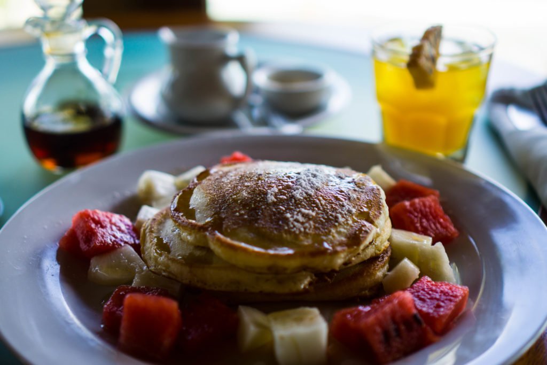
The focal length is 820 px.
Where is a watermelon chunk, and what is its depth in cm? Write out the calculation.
Location: (98, 233)
Opposite edges: (61, 238), (134, 230)
Size in the image = √((134 - 61)² + (238 - 230)²) = 73 px
Real size ≈ 4.0 cm
Depth = focal length × real size / size in the image = 820 × 4.0 / 73 = 44.9 cm
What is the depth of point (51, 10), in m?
0.527
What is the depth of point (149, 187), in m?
0.488
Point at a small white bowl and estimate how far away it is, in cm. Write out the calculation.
Location: (294, 87)
Opposite edges: (254, 84), (331, 90)
Size in the image = √((331 - 254)² + (90 - 84)²) = 77 px
Real size ≈ 5.9 cm
Depth = focal length × real size / size in the image = 820 × 5.9 / 77 = 62.8 cm
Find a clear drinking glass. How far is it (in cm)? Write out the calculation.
Location: (439, 101)
Opposite edges: (420, 152), (445, 25)
Size in the image = √((445 - 420)² + (152 - 25)²) = 129 px
Real size ≈ 8.6 cm
Depth = focal length × real size / size in the image = 820 × 8.6 / 129 = 54.7 cm
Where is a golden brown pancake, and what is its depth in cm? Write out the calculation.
Location: (243, 281)
Opposite edges: (142, 253), (374, 290)
Size in the image = √((374 - 142)² + (290 - 253)²) = 235 px
Real size ≈ 11.8 cm
Depth = focal length × real size / size in the image = 820 × 11.8 / 235 = 41.2 cm
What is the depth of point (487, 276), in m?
0.423
